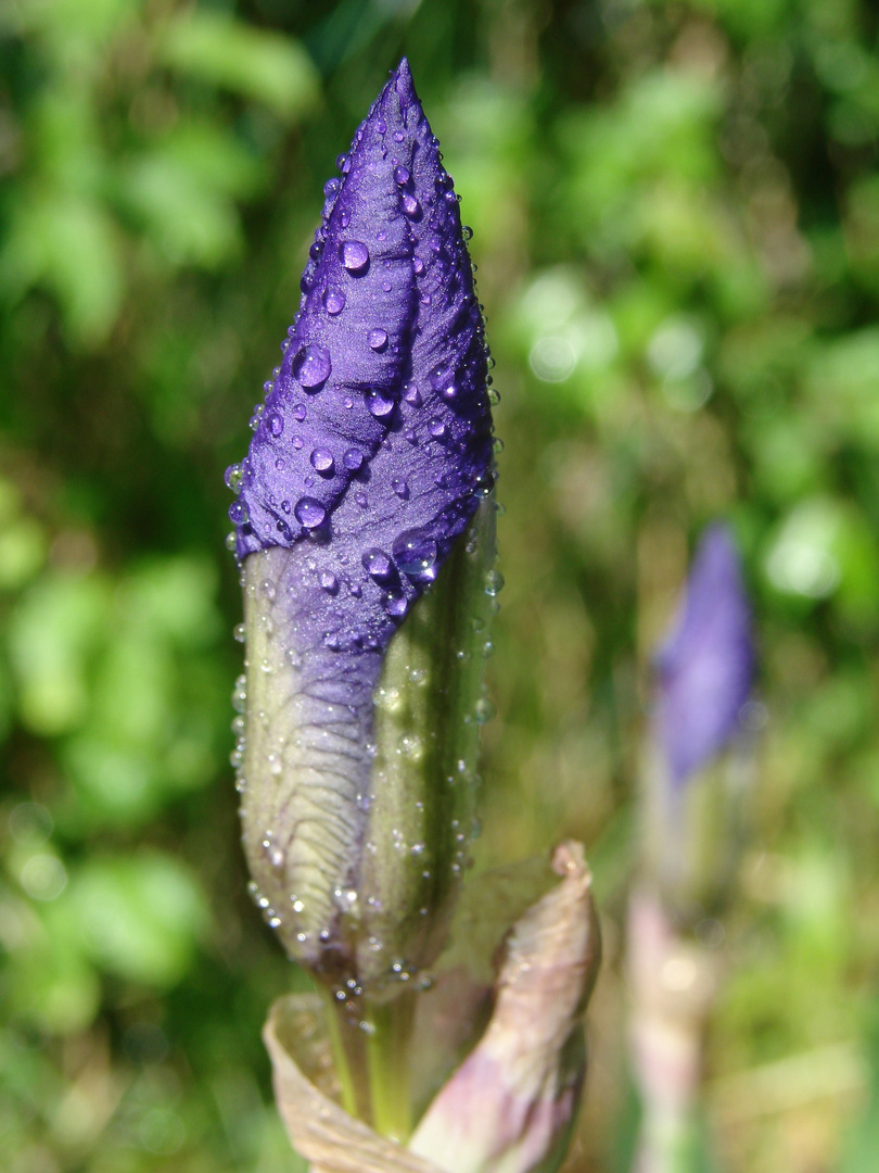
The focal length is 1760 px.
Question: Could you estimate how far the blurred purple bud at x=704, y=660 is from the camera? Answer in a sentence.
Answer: The blurred purple bud at x=704, y=660 sits 23.0 cm from the camera.

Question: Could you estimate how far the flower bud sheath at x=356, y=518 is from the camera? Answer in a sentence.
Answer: From the lens, the flower bud sheath at x=356, y=518 is about 12.6 cm away.

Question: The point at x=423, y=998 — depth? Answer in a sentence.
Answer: Measured from the camera, the point at x=423, y=998 is 14.3 cm away.

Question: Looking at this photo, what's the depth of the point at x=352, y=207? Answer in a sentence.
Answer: The image puts the point at x=352, y=207 at a depth of 12.4 cm.

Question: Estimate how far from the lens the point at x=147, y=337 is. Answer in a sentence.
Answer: The depth of the point at x=147, y=337 is 34.5 cm.

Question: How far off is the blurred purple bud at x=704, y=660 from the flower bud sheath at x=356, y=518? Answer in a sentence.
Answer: From the flower bud sheath at x=356, y=518 to the blurred purple bud at x=704, y=660 it is 11.2 cm.

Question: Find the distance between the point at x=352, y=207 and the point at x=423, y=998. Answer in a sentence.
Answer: The real-world distance between the point at x=352, y=207 and the point at x=423, y=998 is approximately 6.4 cm.

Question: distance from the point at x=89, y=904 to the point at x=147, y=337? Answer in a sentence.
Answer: The point at x=89, y=904 and the point at x=147, y=337 sit about 11.0 cm from each other.

